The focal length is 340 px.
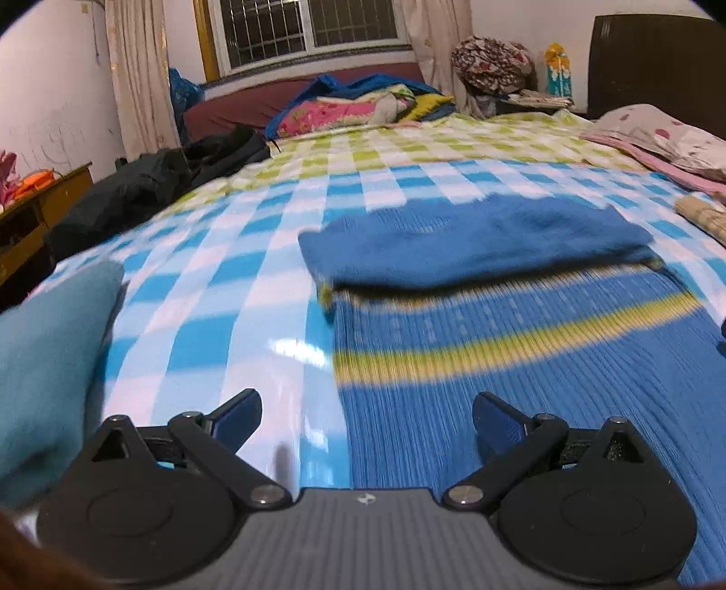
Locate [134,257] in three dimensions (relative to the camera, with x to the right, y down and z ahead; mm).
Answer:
(-357, -89, 429)

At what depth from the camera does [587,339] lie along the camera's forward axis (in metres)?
0.192

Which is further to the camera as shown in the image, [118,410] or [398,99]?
[398,99]

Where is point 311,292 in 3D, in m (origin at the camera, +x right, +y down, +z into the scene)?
(-0.043, -0.018, 0.265)

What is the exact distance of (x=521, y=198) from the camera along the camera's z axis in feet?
1.244

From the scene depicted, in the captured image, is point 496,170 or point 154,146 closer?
point 496,170

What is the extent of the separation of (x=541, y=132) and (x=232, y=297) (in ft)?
3.466

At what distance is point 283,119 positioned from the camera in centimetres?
167.7

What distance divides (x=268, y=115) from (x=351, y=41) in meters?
0.837

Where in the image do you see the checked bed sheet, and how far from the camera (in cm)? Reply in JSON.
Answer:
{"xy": [218, 282], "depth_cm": 30.7}

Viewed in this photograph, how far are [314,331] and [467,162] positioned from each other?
0.512m

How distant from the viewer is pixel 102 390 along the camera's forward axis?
20.8cm

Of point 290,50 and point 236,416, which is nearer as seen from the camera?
point 236,416

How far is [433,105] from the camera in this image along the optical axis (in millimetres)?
1564

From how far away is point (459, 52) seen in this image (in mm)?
1519

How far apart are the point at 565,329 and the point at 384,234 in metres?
0.171

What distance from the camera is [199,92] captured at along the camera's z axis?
5.650 ft

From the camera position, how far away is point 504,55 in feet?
4.539
